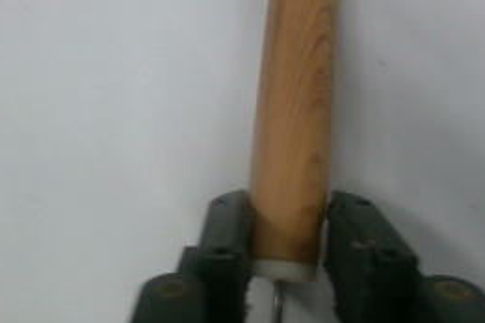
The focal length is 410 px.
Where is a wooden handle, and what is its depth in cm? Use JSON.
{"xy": [288, 186], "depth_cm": 9.3}
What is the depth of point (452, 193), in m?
0.117
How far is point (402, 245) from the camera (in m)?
0.074
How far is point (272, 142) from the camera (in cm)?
9.5
